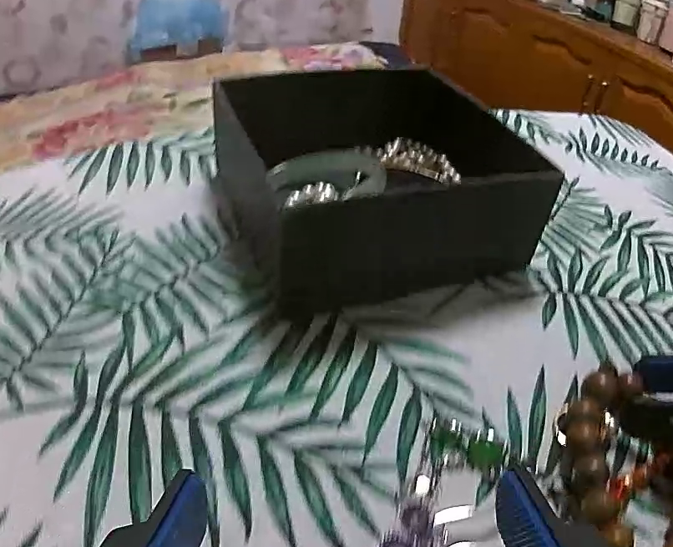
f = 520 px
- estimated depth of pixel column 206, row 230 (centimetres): 24.6
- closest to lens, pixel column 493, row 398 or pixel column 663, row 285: pixel column 493, row 398
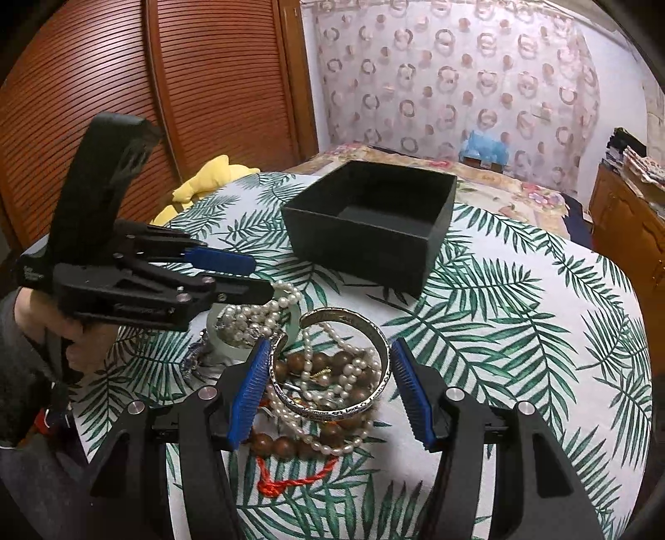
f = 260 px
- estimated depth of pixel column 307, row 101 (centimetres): 188.2
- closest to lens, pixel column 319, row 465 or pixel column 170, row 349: pixel column 319, row 465
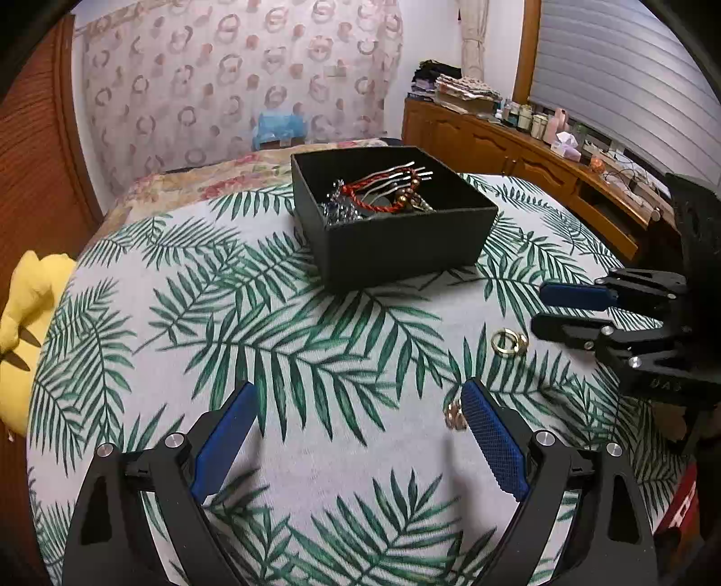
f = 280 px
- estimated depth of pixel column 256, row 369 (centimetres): 14.7
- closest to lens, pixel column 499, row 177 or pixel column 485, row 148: pixel column 499, row 177
